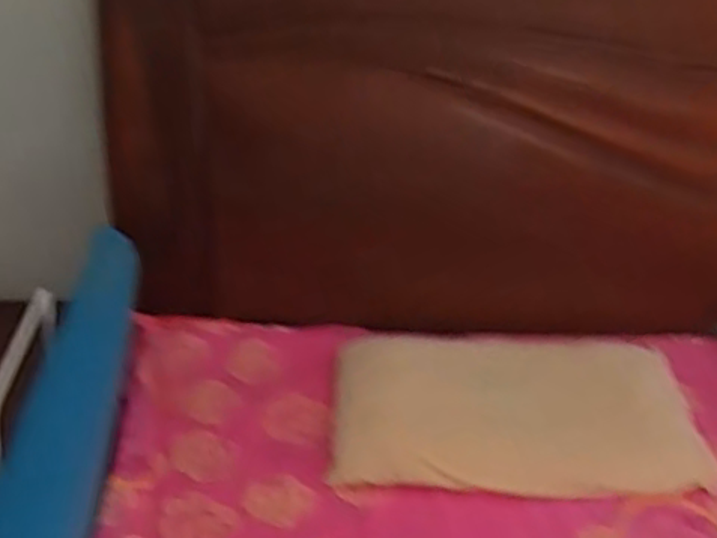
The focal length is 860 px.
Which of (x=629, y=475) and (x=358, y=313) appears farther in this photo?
(x=358, y=313)

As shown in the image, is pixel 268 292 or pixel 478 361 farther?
pixel 268 292

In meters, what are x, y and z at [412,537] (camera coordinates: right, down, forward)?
(0.063, 0.314, 1.010)

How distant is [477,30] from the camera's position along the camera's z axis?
46.44 inches

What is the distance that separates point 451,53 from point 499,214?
0.276 m

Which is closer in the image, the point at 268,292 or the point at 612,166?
the point at 612,166

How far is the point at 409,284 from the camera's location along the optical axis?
1421mm

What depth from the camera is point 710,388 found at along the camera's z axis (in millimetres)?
1248

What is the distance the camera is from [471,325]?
1.430m

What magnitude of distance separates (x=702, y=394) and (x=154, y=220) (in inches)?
36.00

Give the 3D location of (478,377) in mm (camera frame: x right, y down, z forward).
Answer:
(167, 152, 1202)

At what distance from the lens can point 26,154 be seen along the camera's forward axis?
4.919ft

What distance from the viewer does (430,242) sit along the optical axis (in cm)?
139.0

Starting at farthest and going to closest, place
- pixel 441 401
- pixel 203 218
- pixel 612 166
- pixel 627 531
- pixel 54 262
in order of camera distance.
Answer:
pixel 54 262 → pixel 203 218 → pixel 612 166 → pixel 441 401 → pixel 627 531

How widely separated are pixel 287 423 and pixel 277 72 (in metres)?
0.497

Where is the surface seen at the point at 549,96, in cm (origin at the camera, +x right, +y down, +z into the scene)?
(27.5, -24.8, 124.3)

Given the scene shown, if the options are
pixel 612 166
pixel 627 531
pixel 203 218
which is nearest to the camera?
pixel 627 531

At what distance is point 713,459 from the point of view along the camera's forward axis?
114.9 centimetres

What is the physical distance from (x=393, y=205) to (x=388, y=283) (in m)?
0.137

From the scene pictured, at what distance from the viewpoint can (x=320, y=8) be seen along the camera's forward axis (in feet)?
3.718

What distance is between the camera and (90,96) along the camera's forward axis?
1.396 m

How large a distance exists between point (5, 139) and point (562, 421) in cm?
104.7

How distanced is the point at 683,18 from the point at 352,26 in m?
0.452
